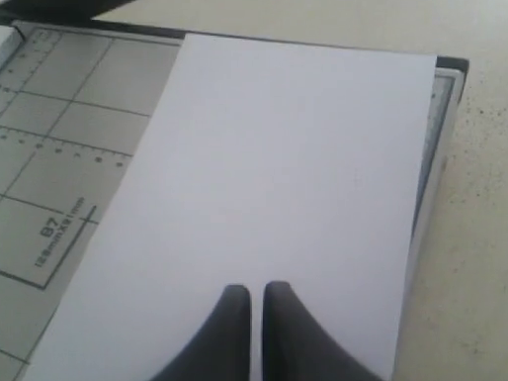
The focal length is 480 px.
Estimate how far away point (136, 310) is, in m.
0.154
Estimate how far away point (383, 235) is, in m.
0.149
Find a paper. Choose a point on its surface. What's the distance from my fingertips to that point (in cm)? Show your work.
Where the fingertips would meet: at (262, 338), depth ≈ 12.0 cm
Paper: at (274, 168), depth ≈ 17.1 cm
Ahead = object depth - fingertip depth = 17.1 - 12.0 = 5.1 cm
Right of the fingertips ≈ 0.5 cm
Down from the fingertips ≈ -4.6 cm
Straight-line distance = √(ahead² + right² + down²) = √(5.1² + 0.5² + (-4.6)²) = 6.9 cm
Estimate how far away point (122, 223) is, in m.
0.173
